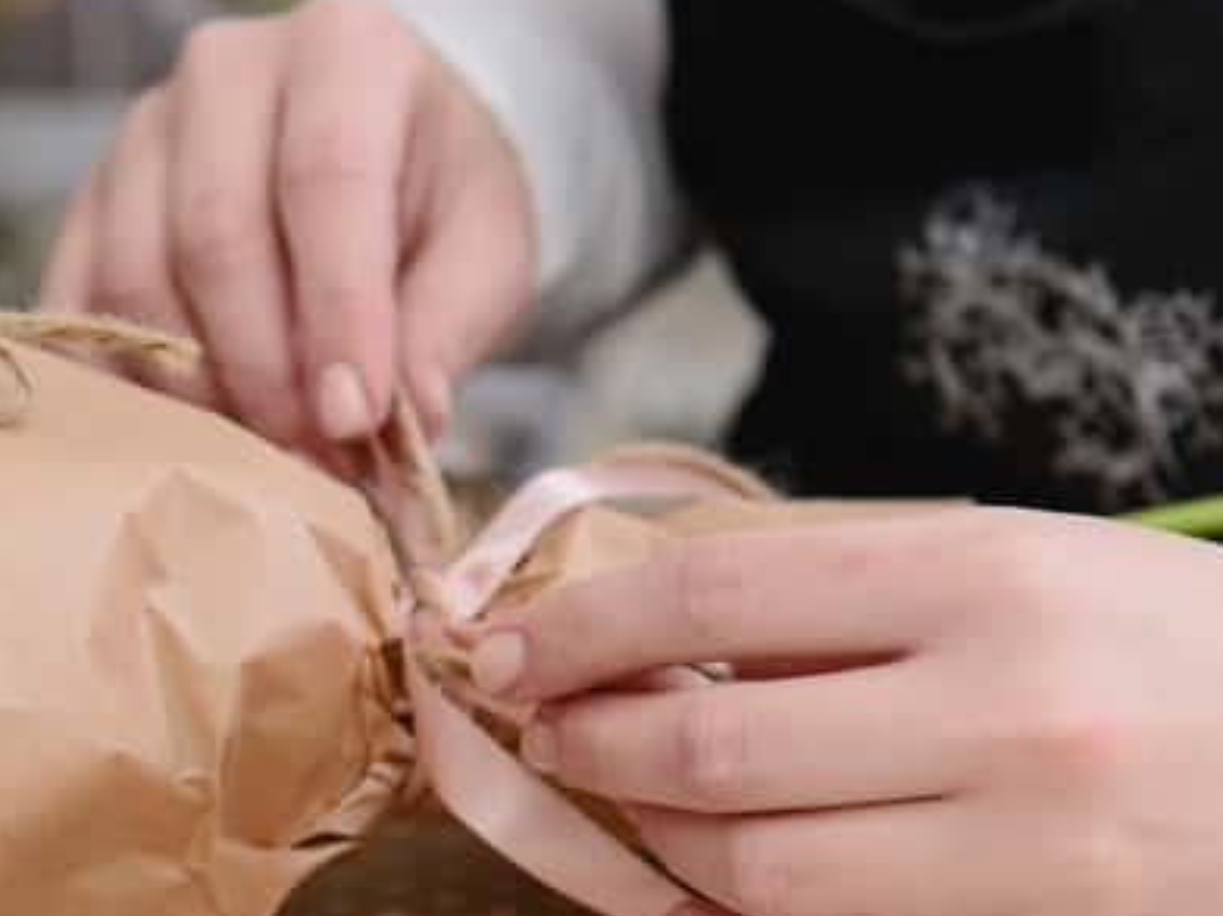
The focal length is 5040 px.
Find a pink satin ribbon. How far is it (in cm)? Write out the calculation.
Position in the image: (486, 758)
Edges: (536, 876), (555, 470)
Size in pixels = sqrt((555 - 536)^2 + (876 - 470)^2) = 406 px
Physical size ≈ 7.2 cm
Depth = focal length * physical size / size in pixels = 5040 * 7.2 / 406 = 89.4 cm
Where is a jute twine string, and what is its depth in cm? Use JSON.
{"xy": [4, 332], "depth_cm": 89.9}
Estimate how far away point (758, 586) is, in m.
0.83
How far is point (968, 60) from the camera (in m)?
1.02
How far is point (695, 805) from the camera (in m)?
0.84
